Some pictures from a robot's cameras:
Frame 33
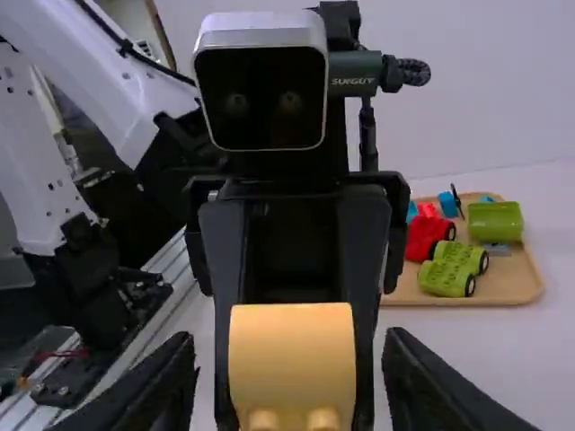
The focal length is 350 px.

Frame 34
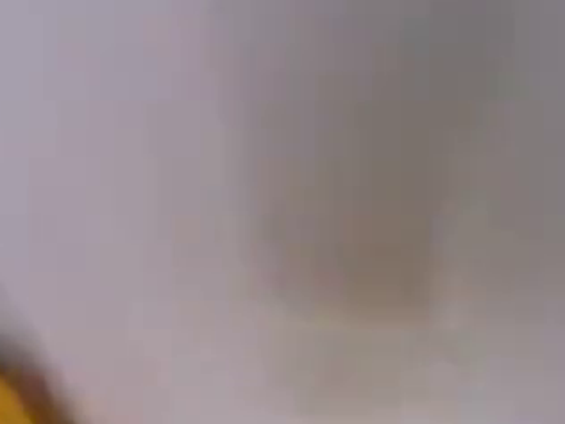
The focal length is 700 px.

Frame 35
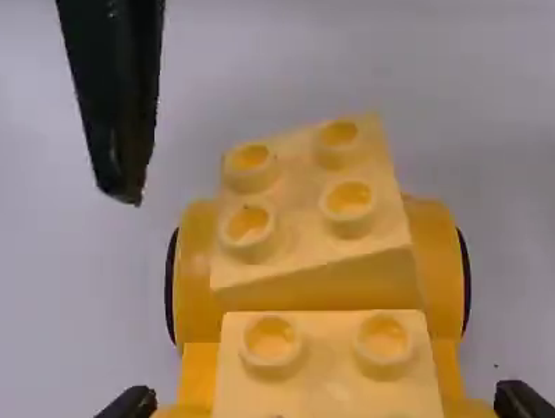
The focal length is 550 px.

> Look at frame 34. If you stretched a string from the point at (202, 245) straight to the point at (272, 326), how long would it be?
Just about 22 millimeters.
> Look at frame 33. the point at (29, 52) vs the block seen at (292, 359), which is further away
Looks like the point at (29, 52).
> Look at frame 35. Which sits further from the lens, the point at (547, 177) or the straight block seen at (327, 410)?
I think the point at (547, 177).
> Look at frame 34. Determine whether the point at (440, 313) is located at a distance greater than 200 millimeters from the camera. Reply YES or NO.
NO.
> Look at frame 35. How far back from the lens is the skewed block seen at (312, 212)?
I'd estimate 90 millimeters.
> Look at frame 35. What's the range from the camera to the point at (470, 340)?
It's about 125 millimeters away.
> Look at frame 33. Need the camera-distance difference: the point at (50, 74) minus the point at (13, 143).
Looks like -66 millimeters.
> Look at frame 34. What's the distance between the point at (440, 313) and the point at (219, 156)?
Around 49 millimeters.
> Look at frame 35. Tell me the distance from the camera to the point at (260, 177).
Its depth is about 95 millimeters.
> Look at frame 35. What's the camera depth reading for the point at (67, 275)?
I'd estimate 149 millimeters.
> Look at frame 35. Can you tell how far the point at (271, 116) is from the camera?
194 millimeters, roughly.
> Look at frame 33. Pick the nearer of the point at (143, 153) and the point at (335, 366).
Pretty sure it's the point at (335, 366).
